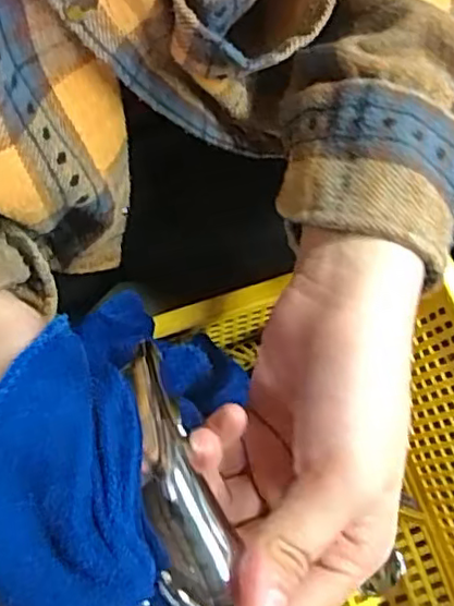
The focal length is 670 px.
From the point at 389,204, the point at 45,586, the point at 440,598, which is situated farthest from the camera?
the point at 440,598

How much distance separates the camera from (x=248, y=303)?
36.2cm

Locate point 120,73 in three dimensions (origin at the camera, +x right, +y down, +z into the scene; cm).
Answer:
(-4.6, -9.9, 27.5)

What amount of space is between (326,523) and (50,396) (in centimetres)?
10.3

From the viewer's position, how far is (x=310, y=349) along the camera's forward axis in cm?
25.5

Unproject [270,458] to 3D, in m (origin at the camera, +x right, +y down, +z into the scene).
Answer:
(0.017, 0.061, 0.284)

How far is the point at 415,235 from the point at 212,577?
0.467 feet

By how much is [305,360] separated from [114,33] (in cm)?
15.0

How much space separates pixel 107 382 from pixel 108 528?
53mm

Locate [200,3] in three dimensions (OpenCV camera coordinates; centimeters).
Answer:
(-1.0, -11.8, 24.9)

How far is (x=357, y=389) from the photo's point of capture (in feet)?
0.783

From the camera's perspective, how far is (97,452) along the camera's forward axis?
24.1 centimetres

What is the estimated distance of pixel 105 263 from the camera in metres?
0.395

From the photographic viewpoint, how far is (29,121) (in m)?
0.261

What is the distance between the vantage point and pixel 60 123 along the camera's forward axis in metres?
0.281

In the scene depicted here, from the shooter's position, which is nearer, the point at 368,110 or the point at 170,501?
the point at 170,501

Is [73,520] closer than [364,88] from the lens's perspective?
Yes

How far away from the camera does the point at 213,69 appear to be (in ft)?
0.893

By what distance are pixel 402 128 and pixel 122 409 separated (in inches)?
6.20

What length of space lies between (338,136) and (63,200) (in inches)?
4.90

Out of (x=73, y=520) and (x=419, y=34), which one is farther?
(x=419, y=34)

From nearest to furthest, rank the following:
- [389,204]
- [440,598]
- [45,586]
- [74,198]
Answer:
1. [45,586]
2. [389,204]
3. [74,198]
4. [440,598]

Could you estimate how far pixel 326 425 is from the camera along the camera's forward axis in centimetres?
24.1
